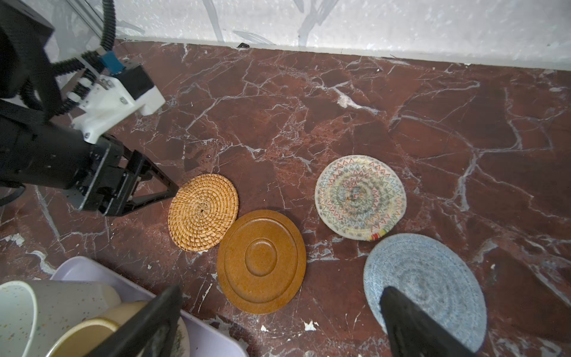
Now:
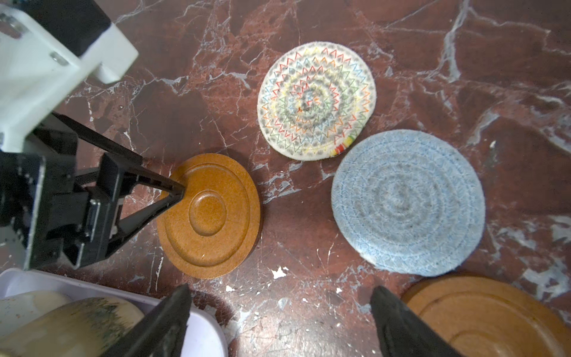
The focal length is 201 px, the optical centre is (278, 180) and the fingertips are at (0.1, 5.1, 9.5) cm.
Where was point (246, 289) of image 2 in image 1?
[279, 333]
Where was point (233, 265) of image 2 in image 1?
[274, 307]
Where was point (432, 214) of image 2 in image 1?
[444, 309]
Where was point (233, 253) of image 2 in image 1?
[276, 297]
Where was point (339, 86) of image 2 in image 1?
[379, 190]
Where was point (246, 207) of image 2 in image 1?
[294, 261]
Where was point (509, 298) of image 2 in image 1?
out of view
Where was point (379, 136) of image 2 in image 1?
[406, 236]
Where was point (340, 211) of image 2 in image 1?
[370, 287]
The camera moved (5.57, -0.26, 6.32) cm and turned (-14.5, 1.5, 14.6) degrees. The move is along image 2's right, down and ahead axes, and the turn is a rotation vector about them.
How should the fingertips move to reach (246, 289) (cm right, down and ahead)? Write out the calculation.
Match in image 1: (279, 333)
Lens distortion: small
Corrected for the turn = (279, 333) rotated by (14.5, -1.5, -14.6) degrees = (301, 261)
Disparity in x = 301 - 246 = 55 px
Pixels from centre = 301 - 278 = 23 px
Depth = (focal length * move right - pixels from centre * move ahead) / disparity = (201 * 5.57 - 23 * 6.32) / 55 = (1119.57 - 145.36) / 55 = 974.21 / 55 = 17.7 cm
Right of the camera ≈ -2.8 cm
Down from the camera ≈ 9.0 cm
Offset = (right, down, depth) - fingertips = (-2.8, 9.0, 17.7) - (0.1, 5.1, 9.5) = (-2.9, 3.9, 8.2) cm
Between the fingers? no
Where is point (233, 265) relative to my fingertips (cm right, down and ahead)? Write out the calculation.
Match in image 1: (274, 307)
Lens distortion: small
Corrected for the turn = (274, 307) rotated by (14.5, -1.5, -14.6) degrees = (292, 243)
Disparity in x = 292 - 233 = 59 px
Pixels from centre = 292 - 278 = 14 px
Depth = (focal length * move right - pixels from centre * move ahead) / disparity = (201 * 5.57 - 14 * 6.32) / 59 = (1119.57 - 88.48) / 59 = 1031.09 / 59 = 17.5 cm
Right of the camera ≈ -4.0 cm
Down from the camera ≈ 6.9 cm
Offset = (right, down, depth) - fingertips = (-4.0, 6.9, 17.5) - (0.1, 5.1, 9.5) = (-4.1, 1.8, 8.0) cm
Between the fingers? no
